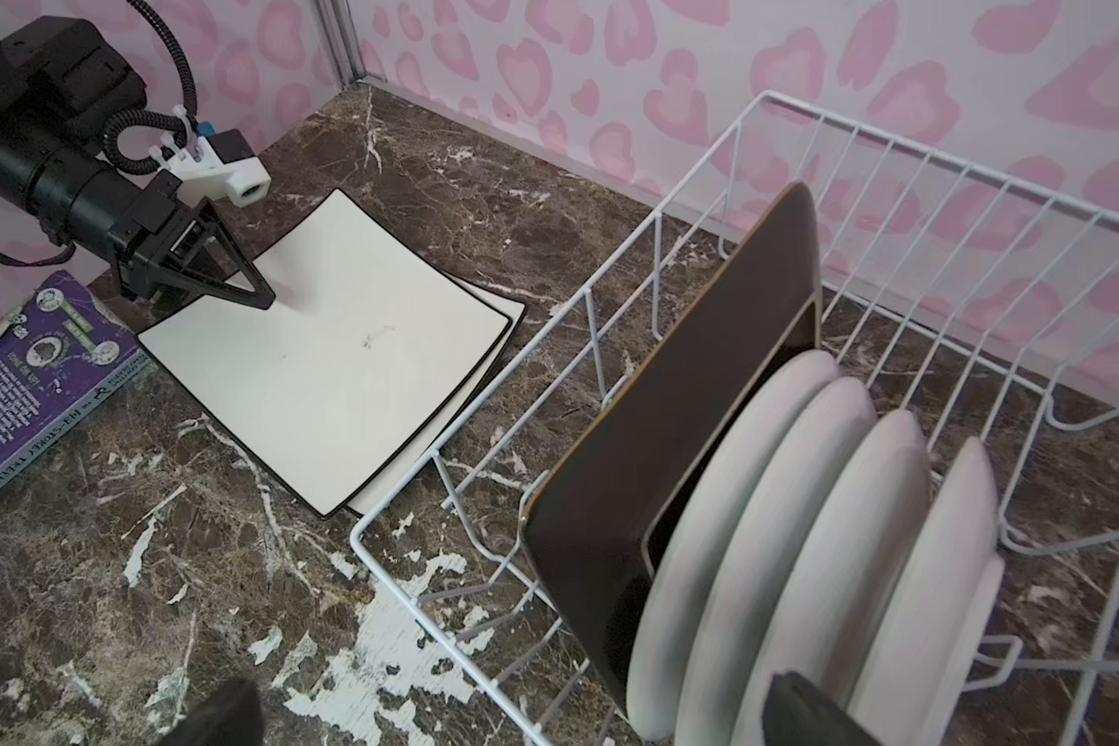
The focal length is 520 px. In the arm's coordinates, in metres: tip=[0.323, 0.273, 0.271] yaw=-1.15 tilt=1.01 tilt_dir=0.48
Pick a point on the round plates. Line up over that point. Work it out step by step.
Round plates: at (790, 555)
Spot straight below the gripper: (535, 726)
Offset right in the picture ≈ 0.096 m
Offset up in the picture ≈ 0.048 m
Picture right, in the arm's axes = (cos(yaw), sin(yaw)) = (cos(-1.15), sin(-1.15)) = (0.408, -0.913)
Picture up, in the arm's axes = (-sin(yaw), cos(yaw)) = (0.913, 0.408)
Move = offset right × picture right + offset up × picture up = 0.096 × (0.408, -0.913) + 0.048 × (0.913, 0.408) = (0.083, -0.068) m
New position = tip + move = (0.323, 0.273) + (0.083, -0.068) = (0.406, 0.205) m
Distance to move = √(0.083² + (-0.068)²) = 0.107 m
Lined up to begin with (within 0.02 m)? 0.107 ≥ 0.02, so no
